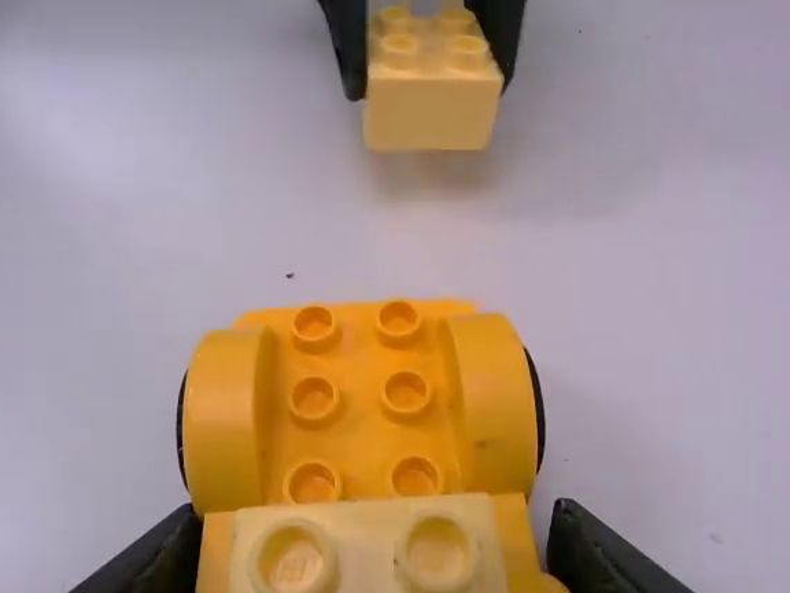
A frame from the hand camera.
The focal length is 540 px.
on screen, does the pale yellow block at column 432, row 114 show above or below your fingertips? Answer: above
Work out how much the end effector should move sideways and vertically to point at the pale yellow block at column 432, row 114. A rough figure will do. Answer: 1 cm right, then 6 cm up
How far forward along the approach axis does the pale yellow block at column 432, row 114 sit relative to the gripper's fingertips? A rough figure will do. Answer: 7 cm
